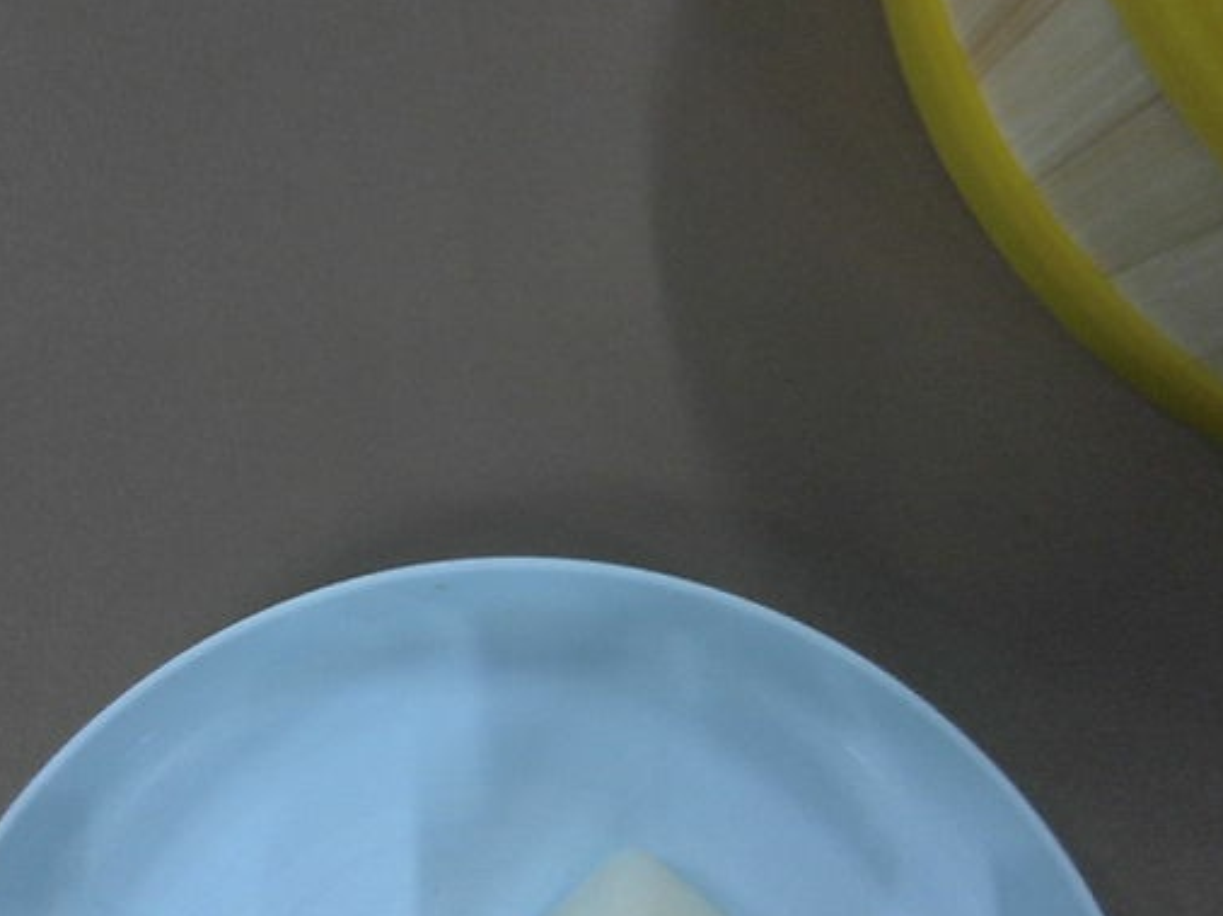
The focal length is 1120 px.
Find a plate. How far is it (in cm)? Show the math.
Location: (283, 859)
Opposite edges: (6, 816), (1035, 816)
Apparent size = 1035 - 6 = 1029 px
Physical size ~ 14.5 cm
Depth = focal length * physical size / apparent size = 1120 * 14.5 / 1029 = 15.8 cm
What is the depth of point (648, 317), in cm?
18.5
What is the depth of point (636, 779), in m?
0.17
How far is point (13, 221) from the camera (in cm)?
18.5
